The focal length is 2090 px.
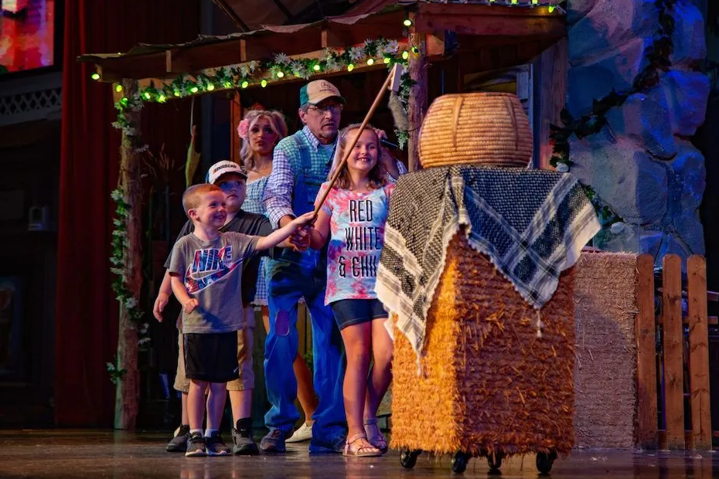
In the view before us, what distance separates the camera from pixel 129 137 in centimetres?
1801

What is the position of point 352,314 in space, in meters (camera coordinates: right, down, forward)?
(-0.03, 0.37, 10.36)

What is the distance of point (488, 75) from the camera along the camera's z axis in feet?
61.5

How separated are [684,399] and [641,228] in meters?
3.36

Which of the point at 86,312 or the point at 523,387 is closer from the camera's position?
the point at 523,387

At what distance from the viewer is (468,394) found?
8.07 metres

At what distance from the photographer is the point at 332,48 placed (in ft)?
52.0

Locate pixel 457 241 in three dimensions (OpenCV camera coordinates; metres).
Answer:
(0.38, 0.01, 8.17)

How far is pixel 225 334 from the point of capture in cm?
1046

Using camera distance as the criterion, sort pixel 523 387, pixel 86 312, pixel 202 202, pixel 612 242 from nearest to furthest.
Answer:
pixel 523 387, pixel 202 202, pixel 612 242, pixel 86 312

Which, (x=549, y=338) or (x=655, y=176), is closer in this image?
(x=549, y=338)

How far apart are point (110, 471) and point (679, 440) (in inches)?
194

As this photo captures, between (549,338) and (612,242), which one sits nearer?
(549,338)

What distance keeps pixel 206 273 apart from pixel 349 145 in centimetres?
102

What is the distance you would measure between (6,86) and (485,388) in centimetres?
1952

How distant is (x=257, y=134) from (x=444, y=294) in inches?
194

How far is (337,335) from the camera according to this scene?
1185 centimetres

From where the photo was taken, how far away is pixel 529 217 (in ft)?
27.5

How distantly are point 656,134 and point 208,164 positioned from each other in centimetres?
735

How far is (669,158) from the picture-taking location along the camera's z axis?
16794mm

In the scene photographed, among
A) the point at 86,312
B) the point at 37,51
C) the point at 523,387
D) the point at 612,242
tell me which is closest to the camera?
the point at 523,387

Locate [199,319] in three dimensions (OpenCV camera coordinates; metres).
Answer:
(-0.80, 0.40, 10.40)

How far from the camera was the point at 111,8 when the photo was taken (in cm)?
2162
